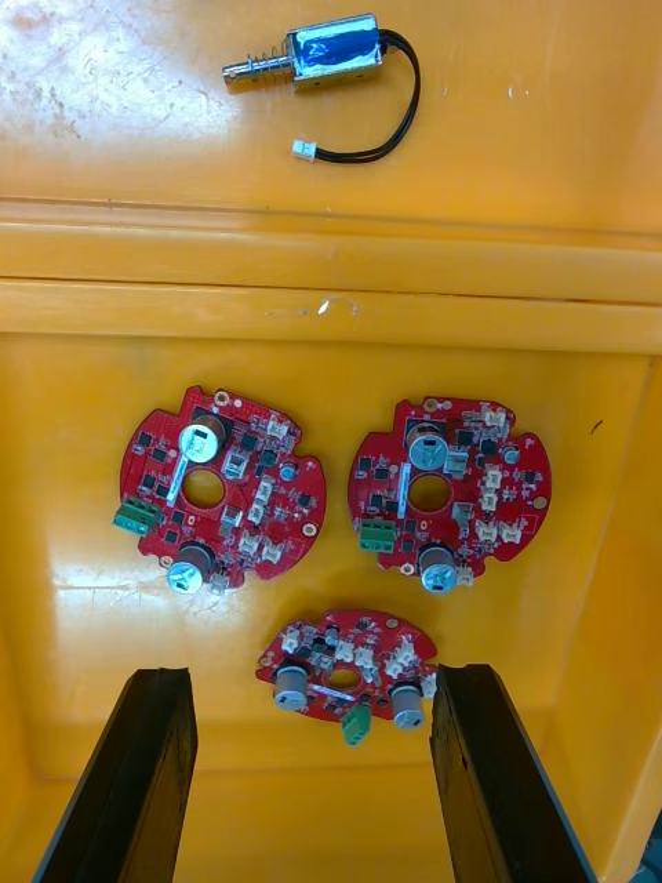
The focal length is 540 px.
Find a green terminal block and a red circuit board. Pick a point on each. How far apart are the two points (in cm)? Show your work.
Green terminal block: at (134, 516), depth ≈ 23.7 cm
Red circuit board: at (293, 516), depth ≈ 23.9 cm
Gap across the image ≈ 7.0 cm
Depth gap = 23.9 - 23.7 = 0.2 cm
Distance = √(gap across the image² + depth gap²) = √(7.0² + 0.2²) = 7.0 cm
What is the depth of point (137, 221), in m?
0.200
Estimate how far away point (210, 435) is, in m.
0.214
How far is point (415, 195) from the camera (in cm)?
20.8
